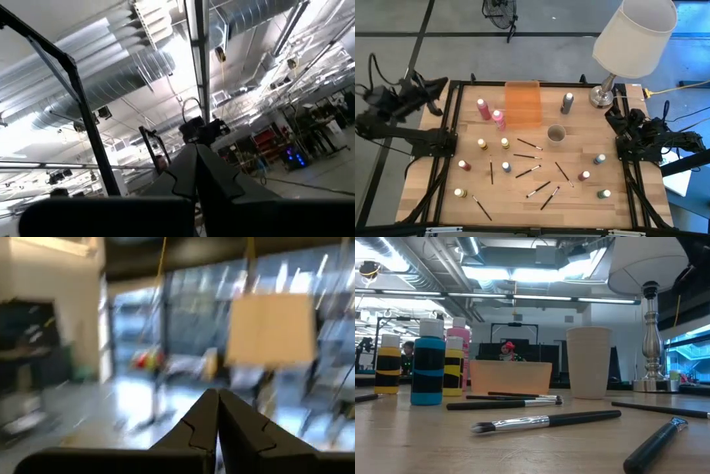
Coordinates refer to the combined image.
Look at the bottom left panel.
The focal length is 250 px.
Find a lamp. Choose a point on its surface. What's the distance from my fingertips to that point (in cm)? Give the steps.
Where the fingertips would meet: pixel (215, 399), depth ≈ 11.0 cm
Lamp: pixel (271, 330), depth ≈ 69.2 cm
Ahead = object depth - fingertip depth = 69.2 - 11.0 = 58.2 cm
Right of the fingertips ≈ 20.9 cm
Down from the fingertips ≈ -9.1 cm
Straight-line distance = √(ahead² + right² + down²) = √(58.2² + 20.9² + (-9.1)²) = 62.5 cm
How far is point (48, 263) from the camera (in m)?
3.843
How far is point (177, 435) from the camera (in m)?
0.065
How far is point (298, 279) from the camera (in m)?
2.846
